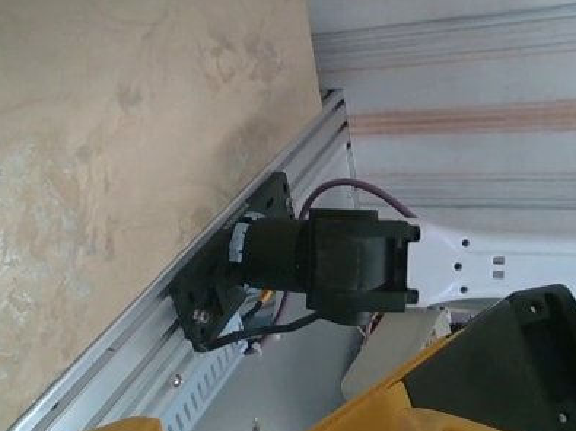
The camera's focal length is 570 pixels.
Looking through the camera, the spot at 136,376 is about 38.4 cm away.
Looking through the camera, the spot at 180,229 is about 42.5 cm away.
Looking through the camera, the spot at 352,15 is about 68.0 cm away.
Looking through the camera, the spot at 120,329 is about 36.8 cm away.
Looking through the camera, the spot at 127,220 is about 37.1 cm away.
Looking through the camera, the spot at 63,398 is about 32.5 cm away.
